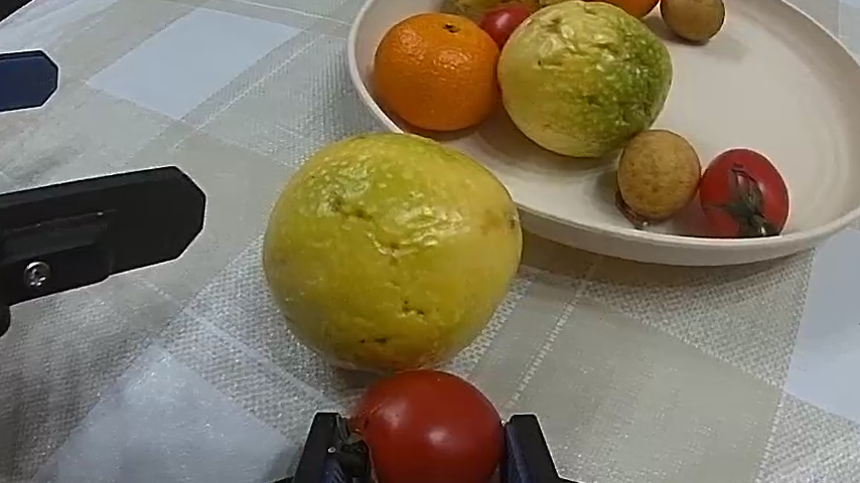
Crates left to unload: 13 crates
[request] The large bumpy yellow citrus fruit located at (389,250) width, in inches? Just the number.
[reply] 2.1
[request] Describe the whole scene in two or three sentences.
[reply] A table is covered with a checked cloth, and a pale plate of mixed fruit sits toward the back. A wrinkled yellow-green fruit lies on the cloth in front of the plate. Black gripper parts come in from the left and the bottom of the view.
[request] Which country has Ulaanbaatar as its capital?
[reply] Mongolia
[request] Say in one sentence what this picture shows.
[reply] A gripper holds a small red tomato near a wrinkled yellow-green fruit, with a plate of assorted fruit behind them on a table.
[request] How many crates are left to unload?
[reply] There are 13 crates left to unload.
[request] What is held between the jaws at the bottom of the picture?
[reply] A small red tomato
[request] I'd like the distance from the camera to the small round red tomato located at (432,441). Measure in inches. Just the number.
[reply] 4.4
